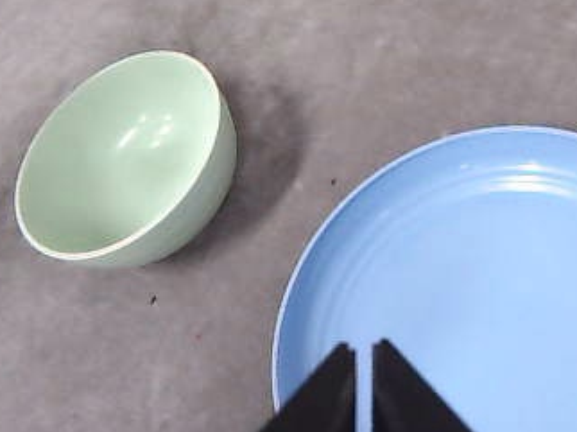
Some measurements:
In the approach direction, what's the distance between the fingertips and the plate at pixel x=538, y=271?
About 223 mm
Figure out whether the bowl at pixel x=128, y=167 lies left or right of the hand.
Left
Where is the plate at pixel x=538, y=271 left-right relative to the gripper fingers, and how far?
Right: 81 mm
How far forward along the gripper's pointing direction does the bowl at pixel x=128, y=167 sit relative to the gripper's fingertips?
About 372 mm
